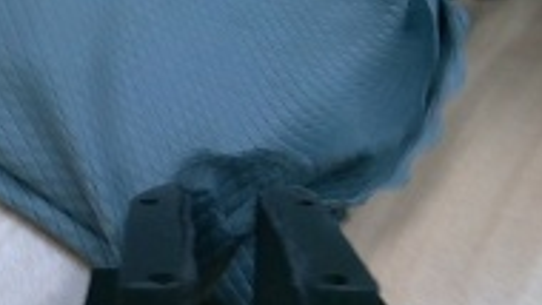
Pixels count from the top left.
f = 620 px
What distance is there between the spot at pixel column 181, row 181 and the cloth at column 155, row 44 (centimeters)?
4.3
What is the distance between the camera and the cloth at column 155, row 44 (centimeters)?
14.9
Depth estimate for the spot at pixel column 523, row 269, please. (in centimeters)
14.2
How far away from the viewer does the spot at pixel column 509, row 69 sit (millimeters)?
179
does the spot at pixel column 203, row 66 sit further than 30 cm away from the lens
no
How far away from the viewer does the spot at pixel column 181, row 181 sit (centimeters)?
12.1
